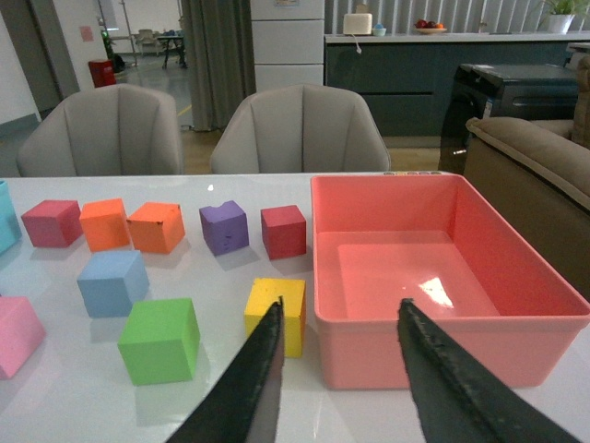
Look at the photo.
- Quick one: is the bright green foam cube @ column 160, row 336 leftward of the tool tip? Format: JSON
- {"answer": true}
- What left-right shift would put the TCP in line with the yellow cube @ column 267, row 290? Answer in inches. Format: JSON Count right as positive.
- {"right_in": -1.6}
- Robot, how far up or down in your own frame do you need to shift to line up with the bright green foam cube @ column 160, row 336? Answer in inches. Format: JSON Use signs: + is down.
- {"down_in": 7.9}
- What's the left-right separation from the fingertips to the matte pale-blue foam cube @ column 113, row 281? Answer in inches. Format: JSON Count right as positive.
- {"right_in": -8.9}
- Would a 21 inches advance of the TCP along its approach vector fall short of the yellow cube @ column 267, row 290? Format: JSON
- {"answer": false}
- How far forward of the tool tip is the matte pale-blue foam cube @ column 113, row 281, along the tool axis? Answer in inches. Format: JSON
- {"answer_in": 10.5}
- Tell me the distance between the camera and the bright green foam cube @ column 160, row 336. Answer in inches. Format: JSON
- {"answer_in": 13.9}
